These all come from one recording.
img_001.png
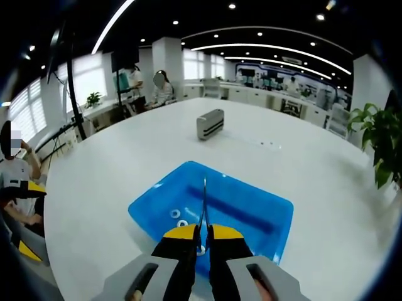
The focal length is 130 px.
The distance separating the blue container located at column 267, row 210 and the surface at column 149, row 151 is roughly 30.7cm.
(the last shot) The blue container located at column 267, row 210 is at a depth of 15.5cm.
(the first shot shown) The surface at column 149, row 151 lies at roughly 33.6cm from the camera.
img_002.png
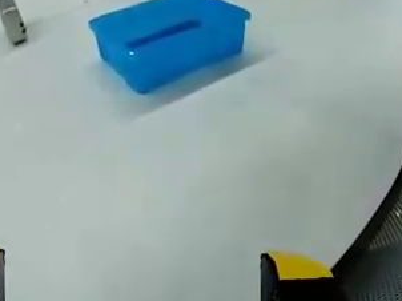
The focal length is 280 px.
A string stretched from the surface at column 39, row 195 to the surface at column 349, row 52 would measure 43.3cm.
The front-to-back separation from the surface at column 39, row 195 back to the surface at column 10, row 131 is 4.5cm.
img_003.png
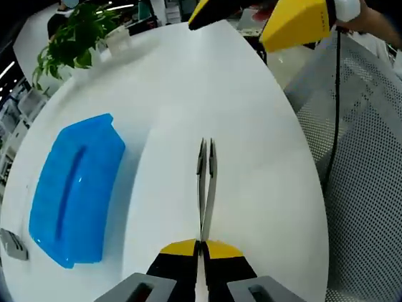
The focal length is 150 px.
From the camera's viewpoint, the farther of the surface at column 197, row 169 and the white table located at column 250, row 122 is the white table located at column 250, row 122.
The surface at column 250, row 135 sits 17.7cm from the camera.
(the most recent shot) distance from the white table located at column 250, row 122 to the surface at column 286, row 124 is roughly 5.2cm
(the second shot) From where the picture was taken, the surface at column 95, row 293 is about 16.0cm away.
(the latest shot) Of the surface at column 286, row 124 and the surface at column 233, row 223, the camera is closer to the surface at column 233, row 223.
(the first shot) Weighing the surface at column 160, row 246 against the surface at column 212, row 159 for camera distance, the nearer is the surface at column 160, row 246.
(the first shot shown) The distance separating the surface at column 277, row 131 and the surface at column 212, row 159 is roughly 32.5cm.
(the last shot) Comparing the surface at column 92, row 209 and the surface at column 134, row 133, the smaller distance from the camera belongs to the surface at column 92, row 209.
